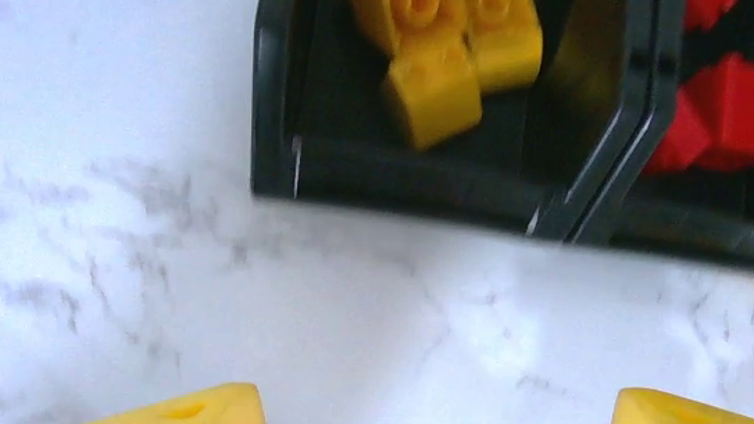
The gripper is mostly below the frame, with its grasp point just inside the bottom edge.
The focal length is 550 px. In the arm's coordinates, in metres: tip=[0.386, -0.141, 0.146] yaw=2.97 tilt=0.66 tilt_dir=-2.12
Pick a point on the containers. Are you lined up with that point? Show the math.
Containers: at (408, 182)
Where the gripper would land if lowered vertically: (350, 344)
Gap right in the picture ≈ 0.015 m
Gap up in the picture ≈ 0.060 m
Picture right, in the arm's axes = (cos(yaw), sin(yaw)) = (cos(2.97), sin(2.97)) = (-0.985, 0.171)
Picture up, in the arm's axes = (-sin(yaw), cos(yaw)) = (-0.171, -0.985)
Move = gap right * picture right + gap up * picture up = 0.015 * (-0.985, 0.171) + 0.060 * (-0.171, -0.985) = (-0.025, -0.057) m
Goal = tip + move = (0.386, -0.141) + (-0.025, -0.057) = (0.361, -0.198) m
Length of the move = sqrt((-0.025)^2 + (-0.057)^2) = 0.062 m
Lined up (within 0.02 m)? 0.062 >= 0.02, so no
